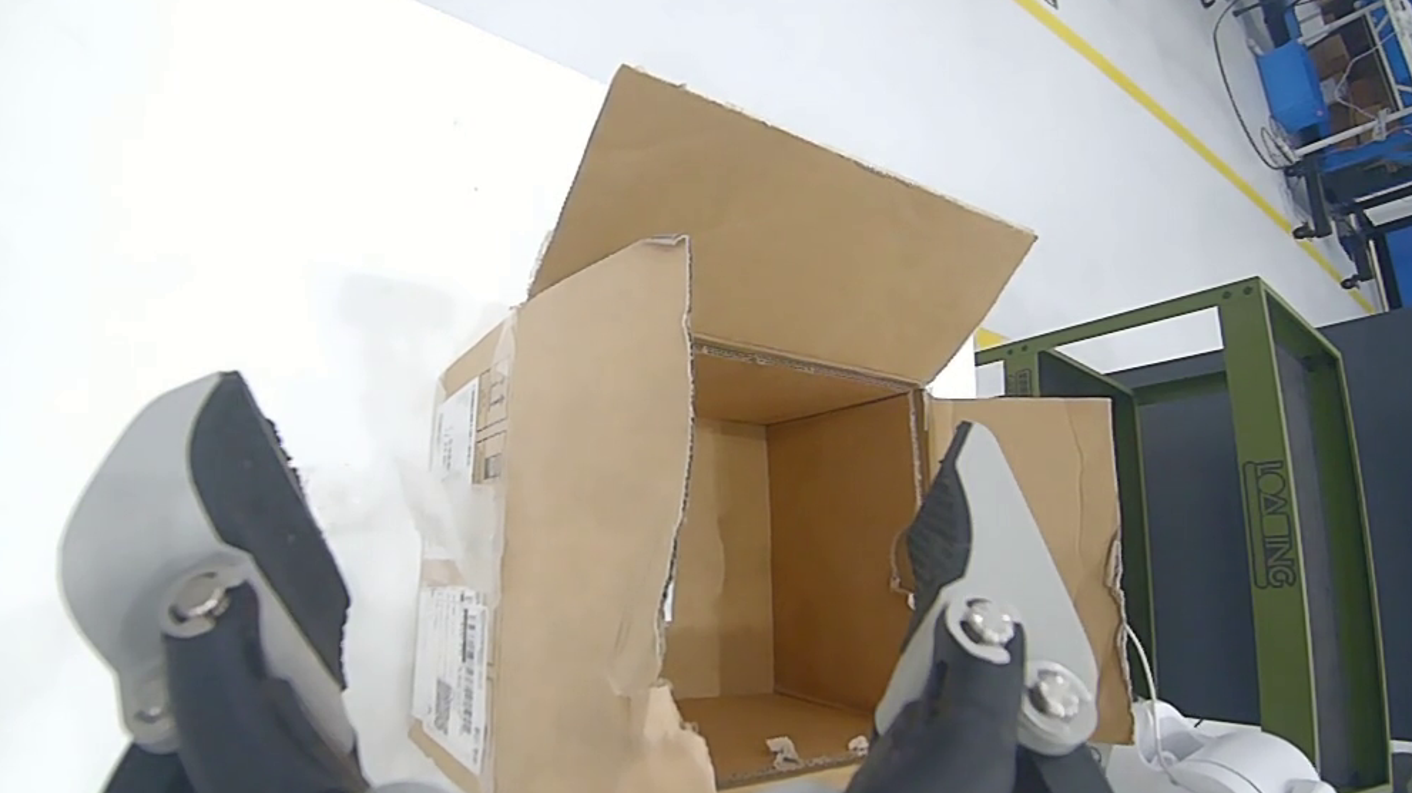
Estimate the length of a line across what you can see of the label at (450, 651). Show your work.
True size ≈ 8.5 cm
Opposite edges: (449, 752), (452, 586)
Size in pixels = √((452 − 449)² + (752 − 586)²) = 166 px
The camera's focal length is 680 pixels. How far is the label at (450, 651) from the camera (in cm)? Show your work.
Depth = focal length × true size ÷ size in pixels = 680 × 8.5 ÷ 166 = 34.8 cm
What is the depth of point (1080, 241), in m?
2.22
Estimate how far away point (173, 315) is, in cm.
40.2
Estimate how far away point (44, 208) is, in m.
0.38
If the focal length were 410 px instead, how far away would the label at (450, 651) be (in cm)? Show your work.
Depth = focal length × true size ÷ size in pixels = 410 × 8.5 ÷ 166 = 21.0 cm
